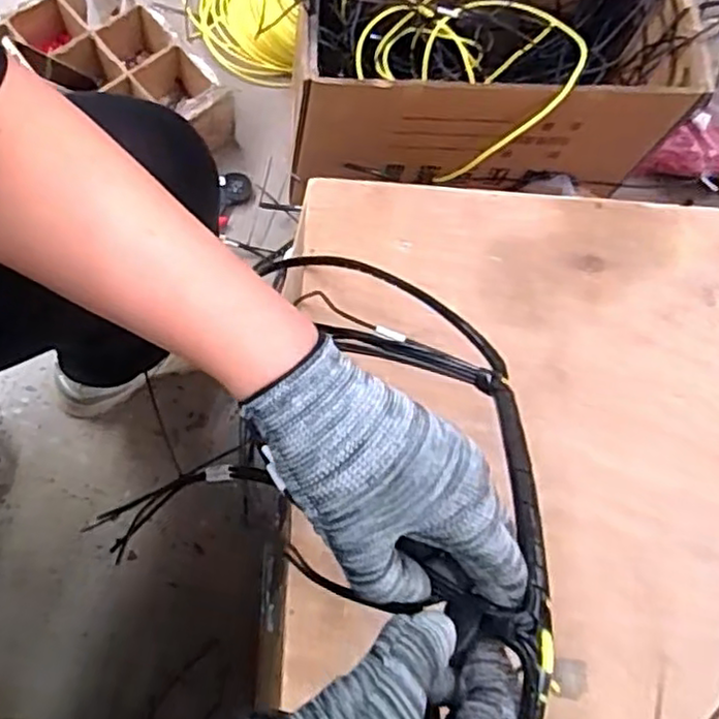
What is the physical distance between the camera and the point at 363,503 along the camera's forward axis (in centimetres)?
29.3

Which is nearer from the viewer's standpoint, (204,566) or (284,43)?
(204,566)

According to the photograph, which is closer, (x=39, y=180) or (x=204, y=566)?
(x=39, y=180)

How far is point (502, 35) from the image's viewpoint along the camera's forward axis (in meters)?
0.831

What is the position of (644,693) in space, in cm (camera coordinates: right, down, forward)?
(17.2, 21.3, 51.6)

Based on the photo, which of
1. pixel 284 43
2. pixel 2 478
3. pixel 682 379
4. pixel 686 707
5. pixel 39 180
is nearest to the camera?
pixel 39 180

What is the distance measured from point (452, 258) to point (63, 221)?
0.363 metres

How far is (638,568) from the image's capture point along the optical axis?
0.541 metres

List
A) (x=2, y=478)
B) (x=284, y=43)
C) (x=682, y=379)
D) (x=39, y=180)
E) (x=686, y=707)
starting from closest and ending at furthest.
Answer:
(x=39, y=180) → (x=686, y=707) → (x=682, y=379) → (x=2, y=478) → (x=284, y=43)

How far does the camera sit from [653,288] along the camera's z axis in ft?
1.989

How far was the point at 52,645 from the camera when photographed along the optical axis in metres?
0.708

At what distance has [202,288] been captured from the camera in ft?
0.954

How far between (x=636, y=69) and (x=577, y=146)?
11.3 centimetres

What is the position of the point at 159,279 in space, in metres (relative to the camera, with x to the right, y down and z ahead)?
(-0.089, -0.036, 0.288)

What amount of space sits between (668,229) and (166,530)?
22.24 inches

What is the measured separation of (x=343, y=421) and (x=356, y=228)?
1.045 feet

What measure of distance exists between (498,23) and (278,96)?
0.292m

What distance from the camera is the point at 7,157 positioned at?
277 millimetres

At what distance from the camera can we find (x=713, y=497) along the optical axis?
56.5 centimetres

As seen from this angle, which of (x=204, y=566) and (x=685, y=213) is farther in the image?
(x=204, y=566)

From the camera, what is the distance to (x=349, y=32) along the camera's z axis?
0.787 metres

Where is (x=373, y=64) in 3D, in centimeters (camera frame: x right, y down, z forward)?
(0.5, -34.0, 79.6)

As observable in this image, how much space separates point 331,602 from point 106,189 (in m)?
0.320
